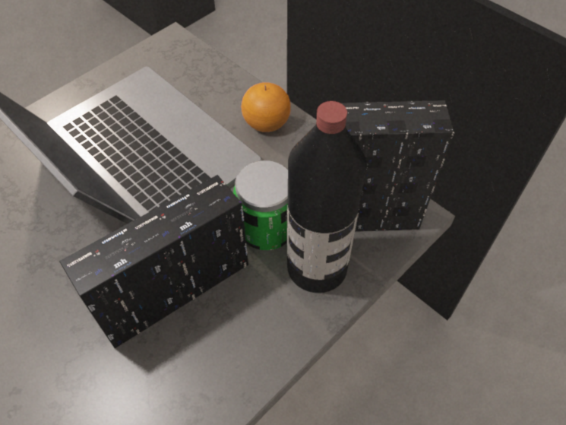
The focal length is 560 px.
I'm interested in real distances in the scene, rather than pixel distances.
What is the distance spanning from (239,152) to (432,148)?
1.130ft

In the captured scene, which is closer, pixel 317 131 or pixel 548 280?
pixel 317 131

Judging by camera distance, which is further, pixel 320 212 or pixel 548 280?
pixel 548 280

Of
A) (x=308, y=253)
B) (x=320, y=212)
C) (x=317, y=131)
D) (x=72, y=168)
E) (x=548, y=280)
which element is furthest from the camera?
(x=548, y=280)

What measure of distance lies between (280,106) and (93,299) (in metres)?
0.443

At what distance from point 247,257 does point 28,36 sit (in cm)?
223.6

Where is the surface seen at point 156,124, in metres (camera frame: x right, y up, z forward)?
(-0.216, 0.151, 0.963)

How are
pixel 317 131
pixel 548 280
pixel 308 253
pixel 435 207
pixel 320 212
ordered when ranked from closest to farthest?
pixel 317 131 → pixel 320 212 → pixel 308 253 → pixel 435 207 → pixel 548 280

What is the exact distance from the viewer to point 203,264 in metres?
0.735

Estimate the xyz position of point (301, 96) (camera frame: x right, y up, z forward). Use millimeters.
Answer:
(52, 327, 1589)

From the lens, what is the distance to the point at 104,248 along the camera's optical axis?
0.653 meters

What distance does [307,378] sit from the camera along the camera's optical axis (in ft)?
5.381

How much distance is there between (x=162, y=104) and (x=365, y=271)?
46.7 centimetres

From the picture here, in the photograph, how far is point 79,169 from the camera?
2.594ft

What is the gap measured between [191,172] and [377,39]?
584 millimetres

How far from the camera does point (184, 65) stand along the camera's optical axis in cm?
106.8

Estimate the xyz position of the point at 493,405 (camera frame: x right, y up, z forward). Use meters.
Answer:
(0.600, -0.550, 1.593)

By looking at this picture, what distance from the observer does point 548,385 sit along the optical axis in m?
1.625

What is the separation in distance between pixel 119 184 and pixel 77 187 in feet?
0.718

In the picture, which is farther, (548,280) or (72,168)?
(548,280)

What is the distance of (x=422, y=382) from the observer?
5.352 ft

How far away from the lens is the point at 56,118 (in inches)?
38.22

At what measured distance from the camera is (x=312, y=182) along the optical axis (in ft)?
1.963
